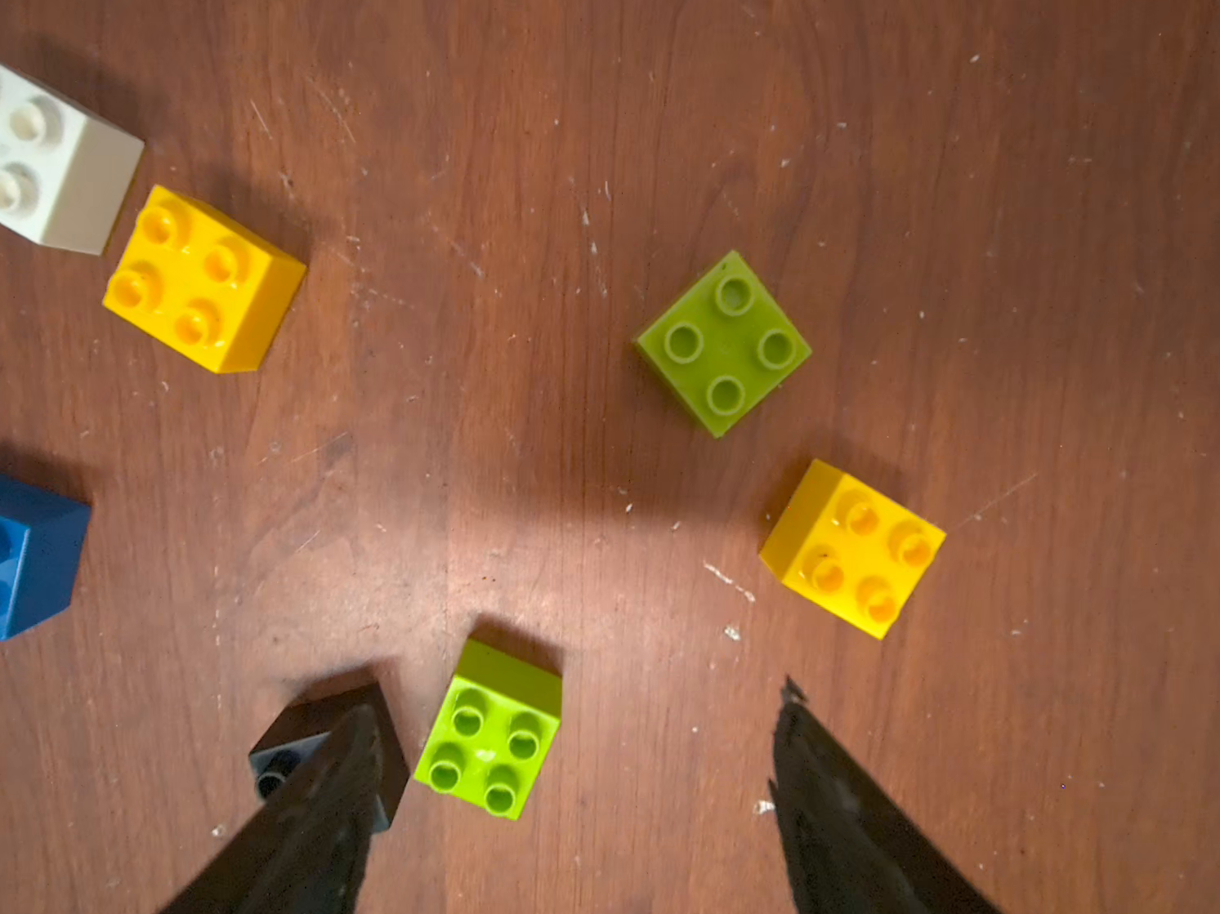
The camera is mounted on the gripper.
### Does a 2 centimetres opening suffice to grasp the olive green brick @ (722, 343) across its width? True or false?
false

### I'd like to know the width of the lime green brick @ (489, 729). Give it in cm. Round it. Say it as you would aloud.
three centimetres

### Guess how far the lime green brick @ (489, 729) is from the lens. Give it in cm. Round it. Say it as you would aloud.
fifteen centimetres

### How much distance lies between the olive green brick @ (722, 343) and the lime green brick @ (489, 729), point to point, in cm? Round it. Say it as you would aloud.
eleven centimetres

